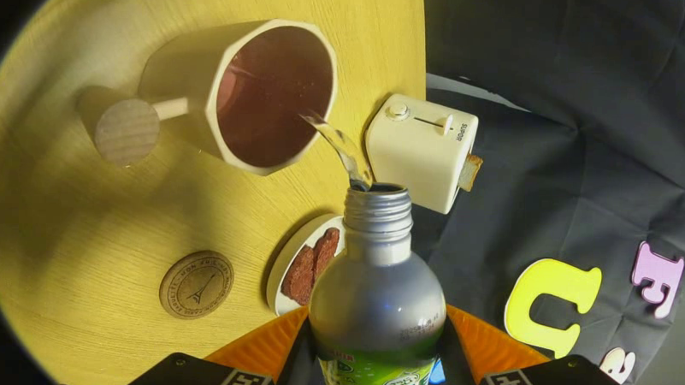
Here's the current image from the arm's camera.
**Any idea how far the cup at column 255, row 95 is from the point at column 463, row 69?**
911 millimetres

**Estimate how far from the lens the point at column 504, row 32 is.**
610 millimetres

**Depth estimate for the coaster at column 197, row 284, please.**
244 millimetres

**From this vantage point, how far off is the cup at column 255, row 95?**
168 millimetres

